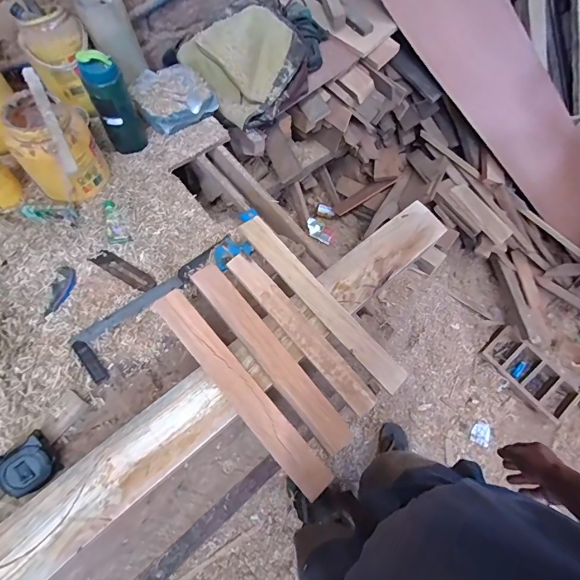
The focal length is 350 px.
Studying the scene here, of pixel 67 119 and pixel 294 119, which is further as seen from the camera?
pixel 294 119

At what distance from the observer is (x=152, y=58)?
3.879ft

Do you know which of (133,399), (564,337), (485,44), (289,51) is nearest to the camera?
(133,399)

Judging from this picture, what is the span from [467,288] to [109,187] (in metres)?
1.46

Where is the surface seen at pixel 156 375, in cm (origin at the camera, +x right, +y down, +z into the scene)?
(-27.1, 17.3, 71.9)

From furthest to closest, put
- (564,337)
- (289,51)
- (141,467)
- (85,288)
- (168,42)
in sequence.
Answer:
1. (564,337)
2. (168,42)
3. (289,51)
4. (85,288)
5. (141,467)

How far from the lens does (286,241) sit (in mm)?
855

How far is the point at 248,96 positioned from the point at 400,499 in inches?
42.42

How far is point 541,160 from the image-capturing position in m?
1.64

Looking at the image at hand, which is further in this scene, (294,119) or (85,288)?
(294,119)

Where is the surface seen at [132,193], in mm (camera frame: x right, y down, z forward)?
(-395, -243, 888)

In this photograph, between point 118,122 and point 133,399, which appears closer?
point 133,399

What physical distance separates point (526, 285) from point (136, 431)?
1.58 m

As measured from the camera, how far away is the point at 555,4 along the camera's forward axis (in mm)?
1504

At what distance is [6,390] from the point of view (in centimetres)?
67.1

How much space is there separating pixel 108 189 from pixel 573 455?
6.061 feet

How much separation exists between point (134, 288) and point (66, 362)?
0.20m

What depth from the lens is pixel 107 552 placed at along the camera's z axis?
0.59 m

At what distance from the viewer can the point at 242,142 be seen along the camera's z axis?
3.712 feet

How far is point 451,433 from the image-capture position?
140.3 centimetres

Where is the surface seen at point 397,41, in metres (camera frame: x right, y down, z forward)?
(0.376, -0.875, 1.243)

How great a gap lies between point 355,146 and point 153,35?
0.80 meters

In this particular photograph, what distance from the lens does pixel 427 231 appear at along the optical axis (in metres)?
0.79
